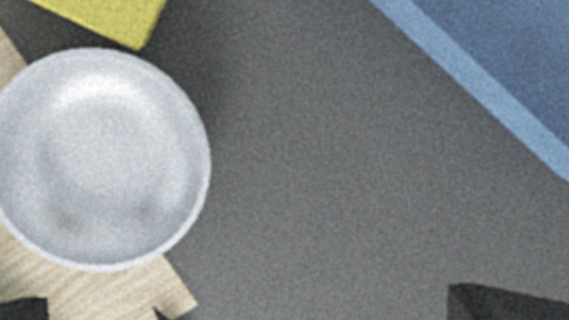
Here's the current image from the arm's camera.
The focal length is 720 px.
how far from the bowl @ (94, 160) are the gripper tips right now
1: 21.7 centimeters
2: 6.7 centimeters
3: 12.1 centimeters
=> 1
